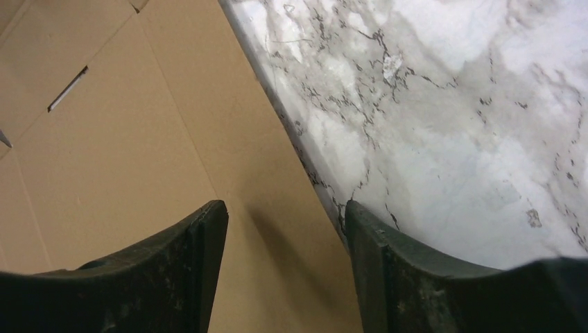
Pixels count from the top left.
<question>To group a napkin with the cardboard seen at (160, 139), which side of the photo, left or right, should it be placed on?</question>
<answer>Left.</answer>
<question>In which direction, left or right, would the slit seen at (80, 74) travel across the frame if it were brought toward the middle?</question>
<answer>Right.</answer>
